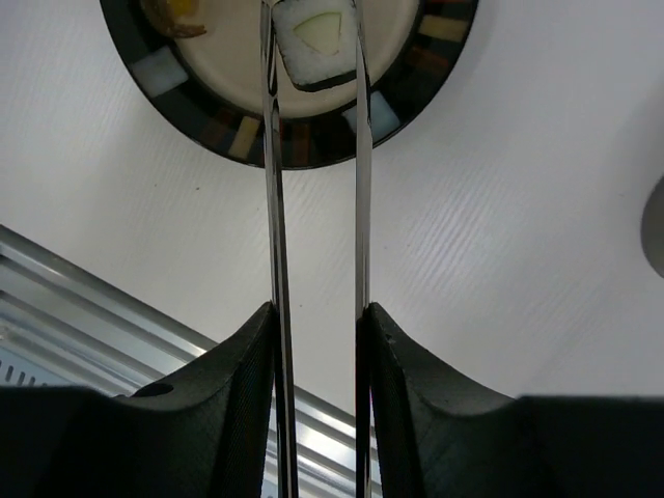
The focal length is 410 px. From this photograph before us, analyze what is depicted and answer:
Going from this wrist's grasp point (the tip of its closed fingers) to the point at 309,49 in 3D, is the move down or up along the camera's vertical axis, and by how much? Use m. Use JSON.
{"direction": "up", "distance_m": 0.120}

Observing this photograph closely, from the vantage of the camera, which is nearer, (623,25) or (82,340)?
(623,25)

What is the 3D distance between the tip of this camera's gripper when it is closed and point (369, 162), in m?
0.15

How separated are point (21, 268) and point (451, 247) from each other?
0.34m

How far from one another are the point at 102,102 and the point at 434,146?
0.759 ft

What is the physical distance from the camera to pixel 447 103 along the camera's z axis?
0.26m

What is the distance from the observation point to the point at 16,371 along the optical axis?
34.8cm

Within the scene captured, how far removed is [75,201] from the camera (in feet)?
0.99

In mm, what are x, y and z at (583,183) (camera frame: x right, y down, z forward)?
(169, -47, 270)

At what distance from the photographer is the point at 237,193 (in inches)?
11.47

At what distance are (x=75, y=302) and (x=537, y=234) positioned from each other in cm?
36.0

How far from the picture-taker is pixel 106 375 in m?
0.34

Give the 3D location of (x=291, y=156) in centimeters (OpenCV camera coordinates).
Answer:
(-2.6, -6.1, 25.8)

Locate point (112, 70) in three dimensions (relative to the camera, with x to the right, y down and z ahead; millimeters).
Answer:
(-150, -124, 274)

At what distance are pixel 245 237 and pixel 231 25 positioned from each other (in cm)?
13.9

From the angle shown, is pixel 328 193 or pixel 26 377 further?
pixel 26 377

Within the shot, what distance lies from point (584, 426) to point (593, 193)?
29.1 centimetres

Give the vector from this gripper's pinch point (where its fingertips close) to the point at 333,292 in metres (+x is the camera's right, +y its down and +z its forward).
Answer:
(0.005, 0.010, 0.157)

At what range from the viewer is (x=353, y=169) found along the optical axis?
0.918ft

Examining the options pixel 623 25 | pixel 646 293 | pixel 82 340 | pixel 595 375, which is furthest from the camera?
pixel 82 340

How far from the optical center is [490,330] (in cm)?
30.5

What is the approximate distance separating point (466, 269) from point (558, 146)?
0.10 metres

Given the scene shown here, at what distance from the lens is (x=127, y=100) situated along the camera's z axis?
27.9 centimetres

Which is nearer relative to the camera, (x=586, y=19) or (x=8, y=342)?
(x=586, y=19)

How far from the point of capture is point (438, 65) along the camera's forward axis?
0.24 m

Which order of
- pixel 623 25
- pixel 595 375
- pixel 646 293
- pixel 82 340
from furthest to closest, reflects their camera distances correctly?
pixel 82 340 > pixel 595 375 > pixel 646 293 > pixel 623 25

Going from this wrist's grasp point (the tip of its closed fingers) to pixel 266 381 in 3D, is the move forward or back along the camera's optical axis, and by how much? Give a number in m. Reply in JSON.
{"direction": "back", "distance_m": 0.039}
